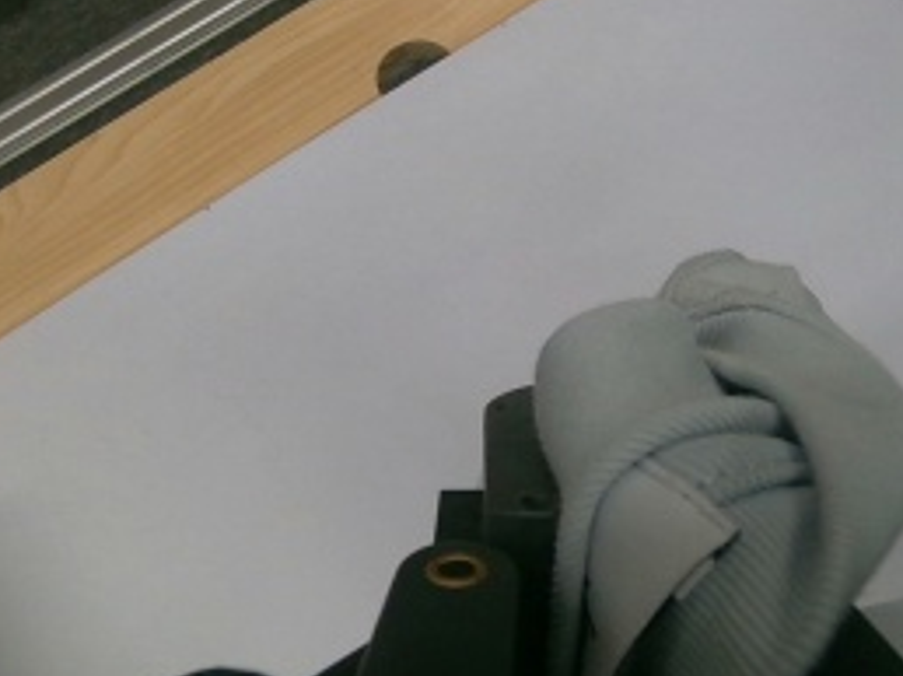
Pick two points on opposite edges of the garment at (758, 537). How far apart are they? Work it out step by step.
Real size ≈ 3.1 cm
Opposite edges: (558, 543), (893, 534)
Size in pixels = √((893 − 558)² + (543 − 534)²) = 335 px
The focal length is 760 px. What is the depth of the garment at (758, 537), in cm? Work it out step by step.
Depth = focal length × real size / size in pixels = 760 × 3.1 / 335 = 7.0 cm
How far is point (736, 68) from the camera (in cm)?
41.7
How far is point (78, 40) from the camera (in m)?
1.125
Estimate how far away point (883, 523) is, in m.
0.068
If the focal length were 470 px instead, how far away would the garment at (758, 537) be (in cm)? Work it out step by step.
Depth = focal length × real size / size in pixels = 470 × 3.1 / 335 = 4.3 cm
